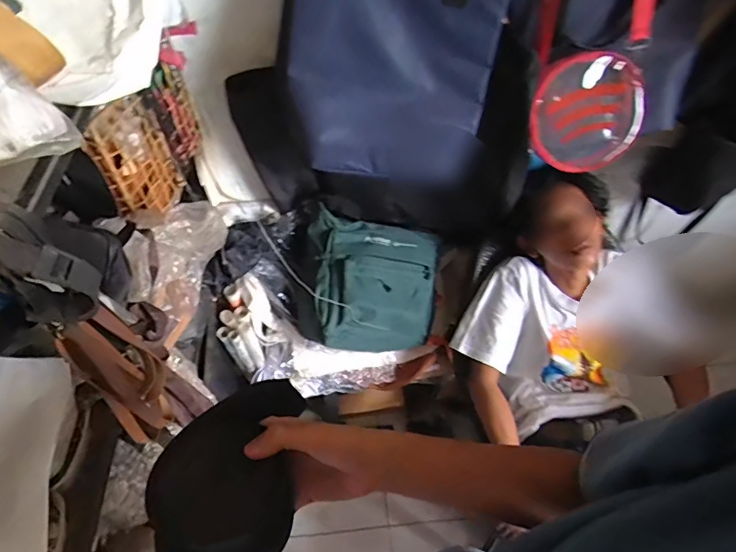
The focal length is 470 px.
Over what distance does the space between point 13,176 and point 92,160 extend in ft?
0.66

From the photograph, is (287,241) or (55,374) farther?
(287,241)

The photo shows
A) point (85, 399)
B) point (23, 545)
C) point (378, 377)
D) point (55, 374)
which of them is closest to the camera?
point (23, 545)

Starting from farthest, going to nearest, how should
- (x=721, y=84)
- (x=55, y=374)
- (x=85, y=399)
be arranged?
1. (x=721, y=84)
2. (x=85, y=399)
3. (x=55, y=374)

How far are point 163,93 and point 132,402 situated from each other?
1.621 ft

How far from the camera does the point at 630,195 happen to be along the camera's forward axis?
1330mm

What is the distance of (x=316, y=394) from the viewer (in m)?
1.16

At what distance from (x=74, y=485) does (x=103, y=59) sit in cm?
47.4

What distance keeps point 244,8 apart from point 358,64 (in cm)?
23.5

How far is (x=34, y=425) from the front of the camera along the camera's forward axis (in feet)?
1.53

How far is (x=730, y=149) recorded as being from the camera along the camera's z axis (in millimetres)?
998

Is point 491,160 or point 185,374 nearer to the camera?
point 185,374

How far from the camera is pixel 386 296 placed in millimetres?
1117

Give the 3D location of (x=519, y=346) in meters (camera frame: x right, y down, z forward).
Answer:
(0.378, 0.176, 1.173)

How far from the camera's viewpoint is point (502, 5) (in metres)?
0.76

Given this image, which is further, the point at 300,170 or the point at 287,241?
the point at 287,241

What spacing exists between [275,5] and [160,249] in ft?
1.59

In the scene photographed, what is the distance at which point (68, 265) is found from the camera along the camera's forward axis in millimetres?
453

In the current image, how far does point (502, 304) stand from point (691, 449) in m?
0.63

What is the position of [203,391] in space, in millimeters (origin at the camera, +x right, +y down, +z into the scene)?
(-315, 221, 900)

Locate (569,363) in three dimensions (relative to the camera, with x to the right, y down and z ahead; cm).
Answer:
(46.4, 20.0, 108.2)

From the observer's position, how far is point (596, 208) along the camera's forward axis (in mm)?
1354

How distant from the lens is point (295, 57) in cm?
78.5
